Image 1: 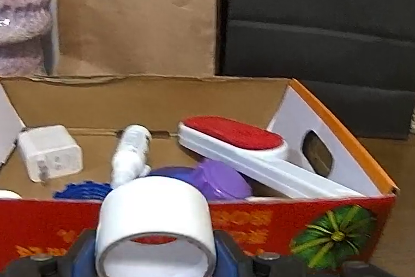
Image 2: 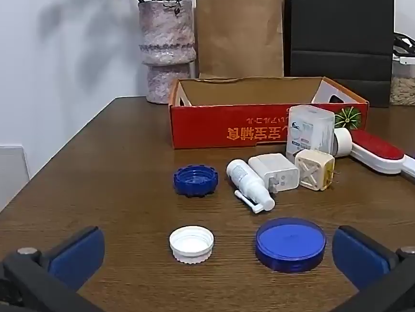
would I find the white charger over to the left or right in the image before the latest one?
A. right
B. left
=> B
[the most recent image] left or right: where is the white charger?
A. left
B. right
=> B
